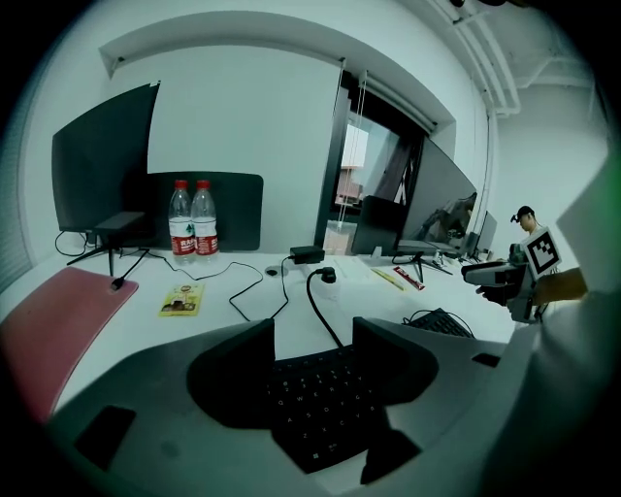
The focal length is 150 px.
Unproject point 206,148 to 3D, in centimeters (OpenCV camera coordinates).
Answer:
(-42.2, -39.5, 43.6)

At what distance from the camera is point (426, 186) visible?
0.37 meters

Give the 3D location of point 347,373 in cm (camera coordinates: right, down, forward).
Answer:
(4.2, 15.1, 14.3)

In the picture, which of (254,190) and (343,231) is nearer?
(254,190)

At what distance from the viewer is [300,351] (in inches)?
7.49

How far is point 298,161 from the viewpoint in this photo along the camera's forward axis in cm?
57.9

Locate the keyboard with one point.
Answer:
[319,398]

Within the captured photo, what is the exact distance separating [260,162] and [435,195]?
661 mm

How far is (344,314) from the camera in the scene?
0.28m

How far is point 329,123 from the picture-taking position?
549 millimetres

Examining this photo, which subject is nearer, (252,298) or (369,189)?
(252,298)

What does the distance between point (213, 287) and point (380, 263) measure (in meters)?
0.57

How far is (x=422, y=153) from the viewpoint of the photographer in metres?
0.32

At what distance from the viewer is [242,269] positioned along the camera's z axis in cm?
37.0

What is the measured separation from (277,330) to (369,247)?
0.48 meters

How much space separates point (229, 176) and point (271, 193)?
0.25 metres

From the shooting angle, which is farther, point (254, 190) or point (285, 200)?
point (285, 200)

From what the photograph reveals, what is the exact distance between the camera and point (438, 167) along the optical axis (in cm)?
35.0
